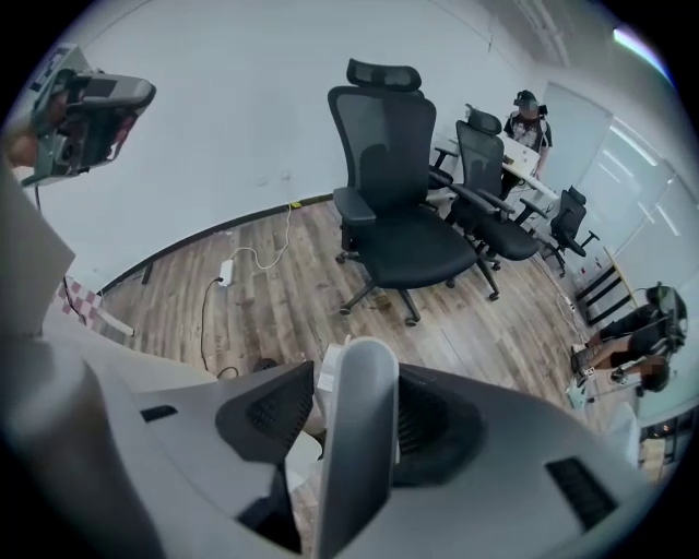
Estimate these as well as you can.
How far does the point at (324, 251) lie from the point of view of this shot (millimetres)?
1187 millimeters
How far does the point at (202, 308) lie from the point of view of this shot (millimetres)?
885 millimeters
How far does the point at (228, 159) lie from the point of view of this shot (millimetres)?
906 millimeters
How far does the point at (201, 321) lie from the point of view of this shot (millimetres)?
834 millimeters
